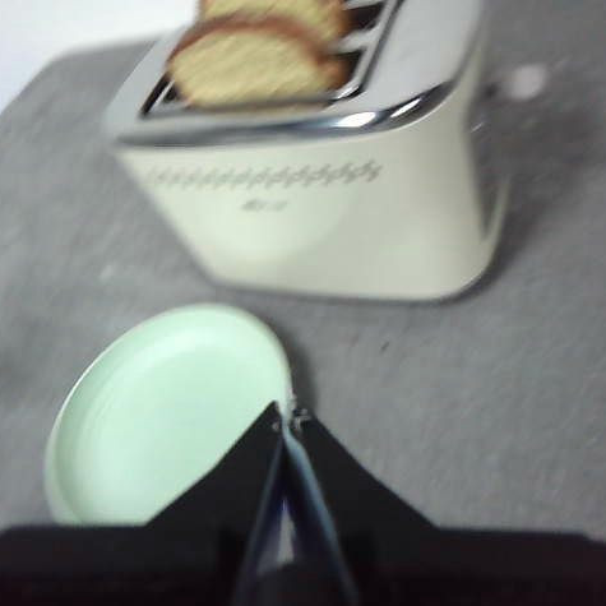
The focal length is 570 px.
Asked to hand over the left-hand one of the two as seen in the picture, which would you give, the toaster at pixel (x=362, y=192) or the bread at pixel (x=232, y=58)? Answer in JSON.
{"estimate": "the bread"}
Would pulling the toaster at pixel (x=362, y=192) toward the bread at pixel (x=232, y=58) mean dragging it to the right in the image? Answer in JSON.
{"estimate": "no"}
